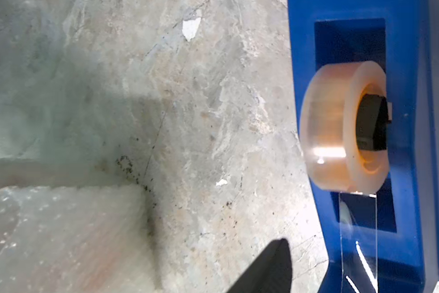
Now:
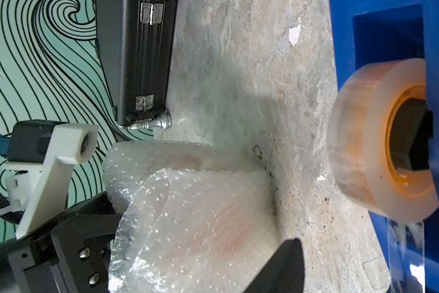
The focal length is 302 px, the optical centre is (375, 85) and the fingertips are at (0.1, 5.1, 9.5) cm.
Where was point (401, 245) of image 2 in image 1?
[345, 223]
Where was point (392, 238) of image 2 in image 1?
[335, 218]
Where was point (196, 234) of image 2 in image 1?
[54, 268]
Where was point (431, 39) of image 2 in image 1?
[391, 47]
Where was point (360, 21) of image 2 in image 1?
[320, 26]
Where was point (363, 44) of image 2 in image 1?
[322, 47]
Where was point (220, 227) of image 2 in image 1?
[86, 255]
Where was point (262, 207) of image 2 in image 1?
[138, 227]
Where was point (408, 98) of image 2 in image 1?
[365, 93]
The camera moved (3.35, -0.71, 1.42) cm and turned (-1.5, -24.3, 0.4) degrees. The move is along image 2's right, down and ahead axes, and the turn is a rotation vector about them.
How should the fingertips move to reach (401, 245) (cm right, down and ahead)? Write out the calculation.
In image 1: (345, 223)
Lens distortion: small
Without the rotation = (345, 223) rotated by (1.5, 24.3, -0.4) degrees = (477, 220)
Parallax in x = 477 - 401 = 76 px
Pixels from centre = 477 - 375 = 102 px
Depth = (focal length · move right - pixels from centre · move ahead) / parallax = (302 · 3.35 - 102 · 1.42) / 76 = (1011.7 - 144.84) / 76 = 866.86 / 76 = 11.4 cm
Right of the camera ≈ 1.0 cm
Down from the camera ≈ 5.6 cm
Offset = (right, down, depth) - fingertips = (1.0, 5.6, 11.4) - (0.1, 5.1, 9.5) = (0.9, 0.5, 1.9) cm
Would the fingertips close on that exact spot? maybe
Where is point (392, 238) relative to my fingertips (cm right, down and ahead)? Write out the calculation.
In image 1: (335, 218)
Lens distortion: small
Without the rotation = (335, 218) rotated by (1.5, 24.3, -0.4) degrees = (467, 213)
Parallax in x = 467 - 392 = 75 px
Pixels from centre = 467 - 375 = 92 px
Depth = (focal length · move right - pixels from centre · move ahead) / parallax = (302 · 3.35 - 92 · 1.42) / 75 = (1011.7 - 130.64) / 75 = 881.06 / 75 = 11.7 cm
Right of the camera ≈ 0.6 cm
Down from the camera ≈ 5.5 cm
Offset = (right, down, depth) - fingertips = (0.6, 5.5, 11.7) - (0.1, 5.1, 9.5) = (0.5, 0.4, 2.2) cm
Would the fingertips close on that exact spot? no
